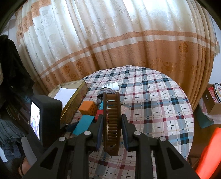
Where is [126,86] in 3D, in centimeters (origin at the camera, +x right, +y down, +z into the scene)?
(5.6, -3.4, 32.0)

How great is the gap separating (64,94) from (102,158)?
0.360 meters

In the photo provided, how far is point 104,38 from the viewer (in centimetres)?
41.9

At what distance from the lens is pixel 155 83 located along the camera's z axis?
0.267 meters

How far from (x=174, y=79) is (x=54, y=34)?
105.9 cm

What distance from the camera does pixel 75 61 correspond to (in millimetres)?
554

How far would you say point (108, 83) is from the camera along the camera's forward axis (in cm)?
37.8

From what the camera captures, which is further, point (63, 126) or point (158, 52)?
point (158, 52)

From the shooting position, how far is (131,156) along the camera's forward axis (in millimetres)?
130

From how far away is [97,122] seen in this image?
0.323 feet

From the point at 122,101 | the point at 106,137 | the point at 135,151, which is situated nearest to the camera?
the point at 106,137

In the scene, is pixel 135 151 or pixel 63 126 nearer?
pixel 135 151

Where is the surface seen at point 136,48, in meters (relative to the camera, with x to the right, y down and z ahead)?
(0.131, -0.244, 0.386)

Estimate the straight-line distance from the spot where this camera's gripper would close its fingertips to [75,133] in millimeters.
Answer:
116

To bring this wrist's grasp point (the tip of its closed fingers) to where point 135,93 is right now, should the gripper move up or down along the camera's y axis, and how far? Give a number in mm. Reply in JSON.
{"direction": "up", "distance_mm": 42}

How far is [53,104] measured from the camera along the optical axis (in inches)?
3.33

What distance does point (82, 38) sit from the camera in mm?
441

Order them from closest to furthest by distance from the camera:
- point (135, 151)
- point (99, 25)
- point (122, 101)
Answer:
1. point (135, 151)
2. point (122, 101)
3. point (99, 25)

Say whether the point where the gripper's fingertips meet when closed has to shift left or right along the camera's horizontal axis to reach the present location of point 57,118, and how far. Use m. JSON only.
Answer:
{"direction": "left", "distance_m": 0.069}

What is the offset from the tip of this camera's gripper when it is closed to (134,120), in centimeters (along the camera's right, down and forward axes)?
(5.5, 2.6, 6.7)

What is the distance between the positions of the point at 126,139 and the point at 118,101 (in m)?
0.055

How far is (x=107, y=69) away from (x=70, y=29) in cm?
44.1

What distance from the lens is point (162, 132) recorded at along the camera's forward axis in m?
0.141

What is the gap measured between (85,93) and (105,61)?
0.941 ft

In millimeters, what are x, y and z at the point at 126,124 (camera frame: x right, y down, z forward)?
(17, 34, 95)

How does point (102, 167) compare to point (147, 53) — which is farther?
point (147, 53)

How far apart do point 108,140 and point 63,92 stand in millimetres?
397
